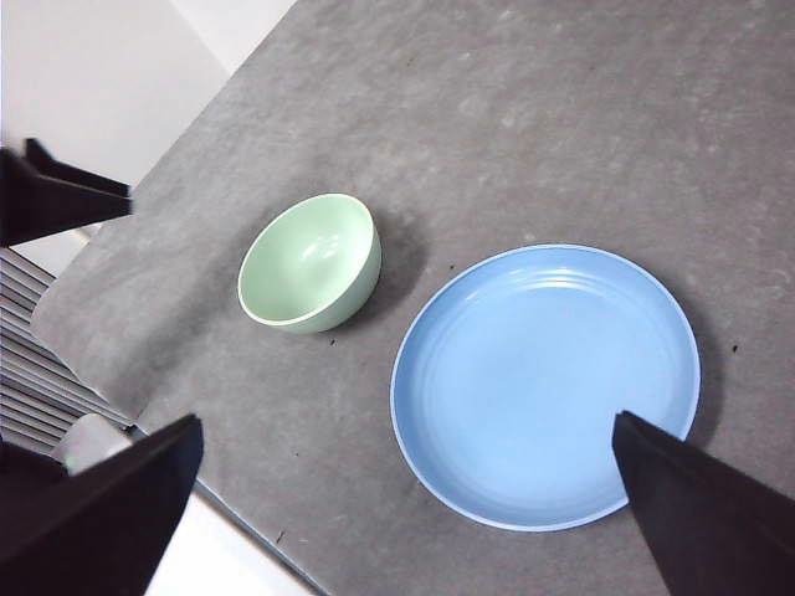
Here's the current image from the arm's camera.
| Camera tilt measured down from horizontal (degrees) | 48 degrees |
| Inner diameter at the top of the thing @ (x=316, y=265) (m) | 0.134 m |
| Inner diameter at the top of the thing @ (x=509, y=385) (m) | 0.187 m |
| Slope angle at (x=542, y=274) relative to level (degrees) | 34 degrees |
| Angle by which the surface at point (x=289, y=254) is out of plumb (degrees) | 36 degrees |
